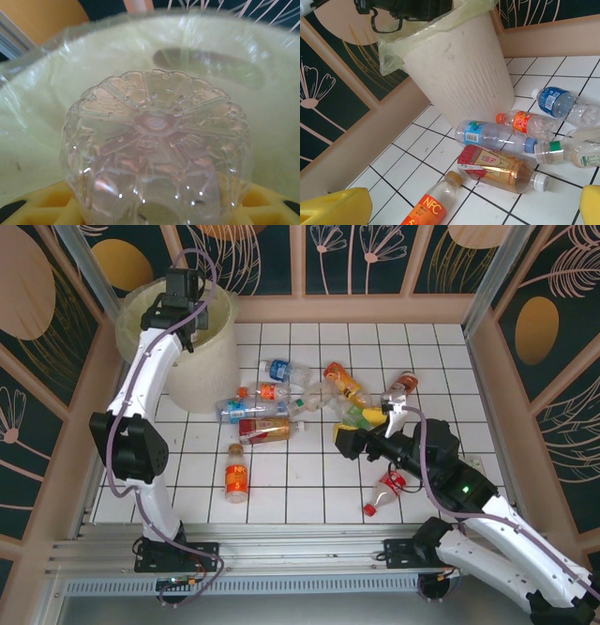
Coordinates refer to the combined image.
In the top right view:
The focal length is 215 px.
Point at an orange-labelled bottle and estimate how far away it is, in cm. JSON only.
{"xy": [527, 122], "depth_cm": 45.3}
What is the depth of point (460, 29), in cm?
39.9
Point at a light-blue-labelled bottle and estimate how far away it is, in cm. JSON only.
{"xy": [487, 134], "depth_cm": 47.1}
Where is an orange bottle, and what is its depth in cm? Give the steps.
Pixel: (427, 217)
Edges: (421, 198), (444, 217)
Size in the image = sqrt((444 - 421)^2 + (217 - 198)^2) = 30 px
Actual size: about 5.8 cm
Distance = focal length * actual size / size in the image = 215 * 5.8 / 30 = 41.6 cm
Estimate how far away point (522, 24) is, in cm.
68.3
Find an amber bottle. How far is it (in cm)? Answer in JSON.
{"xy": [497, 171], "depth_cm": 38.9}
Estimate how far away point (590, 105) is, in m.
0.478
